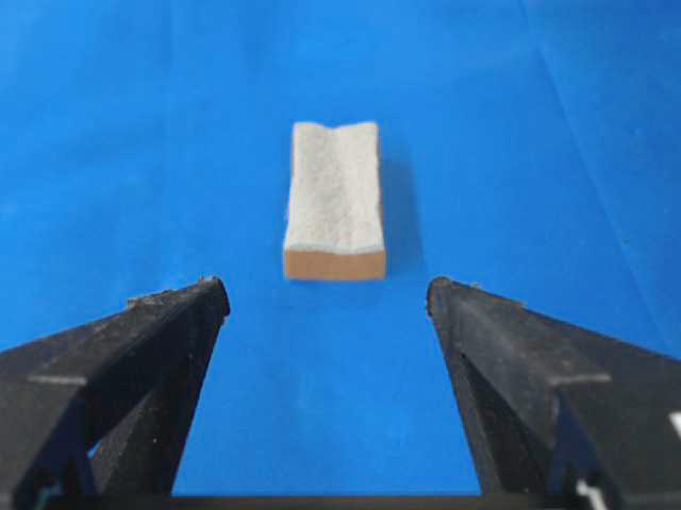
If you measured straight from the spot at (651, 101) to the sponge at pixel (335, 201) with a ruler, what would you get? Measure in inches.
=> About 10.0 in.
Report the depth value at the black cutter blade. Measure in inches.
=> I don't see the black cutter blade anywhere in the frame.
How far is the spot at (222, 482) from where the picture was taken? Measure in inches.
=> Maybe 13.0 in.
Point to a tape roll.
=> I don't see the tape roll anywhere in the frame.
